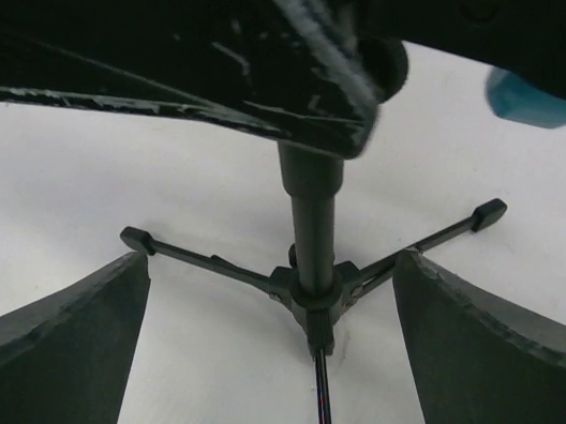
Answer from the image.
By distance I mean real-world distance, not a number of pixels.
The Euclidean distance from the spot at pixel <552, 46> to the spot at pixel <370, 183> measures 21.4 centimetres.
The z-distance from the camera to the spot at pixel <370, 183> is 28.7 centimetres.
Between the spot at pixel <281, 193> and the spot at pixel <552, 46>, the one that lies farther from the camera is the spot at pixel <281, 193>.
